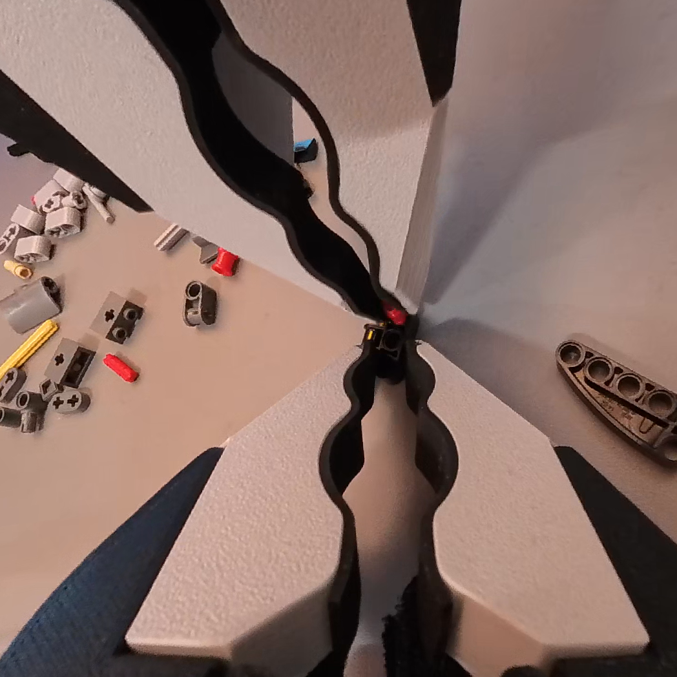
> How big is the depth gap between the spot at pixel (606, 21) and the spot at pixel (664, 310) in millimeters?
about 35 mm
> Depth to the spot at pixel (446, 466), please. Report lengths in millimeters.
about 91 mm
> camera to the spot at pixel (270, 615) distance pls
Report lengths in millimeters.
about 63 mm
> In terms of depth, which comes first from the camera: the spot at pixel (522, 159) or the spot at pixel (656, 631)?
the spot at pixel (656, 631)
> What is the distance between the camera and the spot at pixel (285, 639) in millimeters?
about 63 mm
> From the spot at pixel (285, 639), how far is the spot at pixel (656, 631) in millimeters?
about 47 mm
